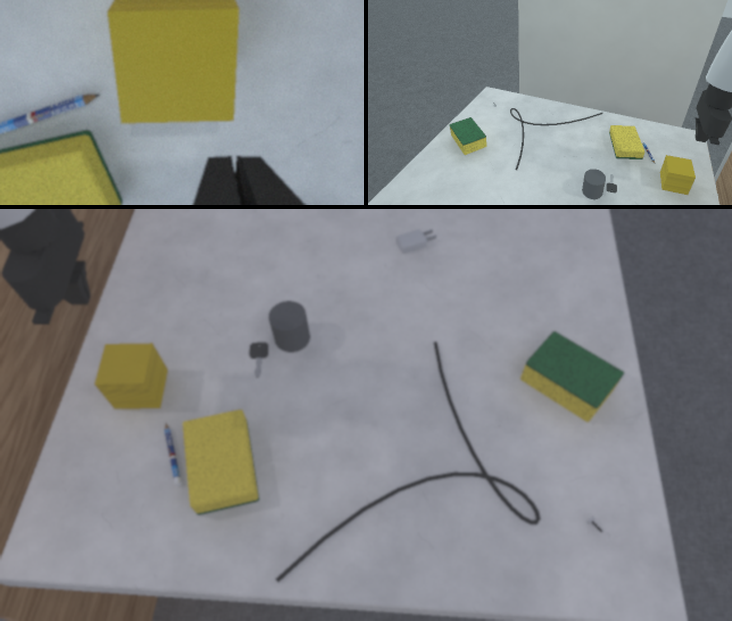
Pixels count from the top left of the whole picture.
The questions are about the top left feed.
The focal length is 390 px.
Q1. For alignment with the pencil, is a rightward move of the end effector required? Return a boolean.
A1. false

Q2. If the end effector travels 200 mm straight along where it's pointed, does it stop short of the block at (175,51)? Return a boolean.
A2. false

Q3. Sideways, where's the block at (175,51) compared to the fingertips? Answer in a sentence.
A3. The left-right offset of the block at (175,51) with respect to the end effector is 16 mm left.

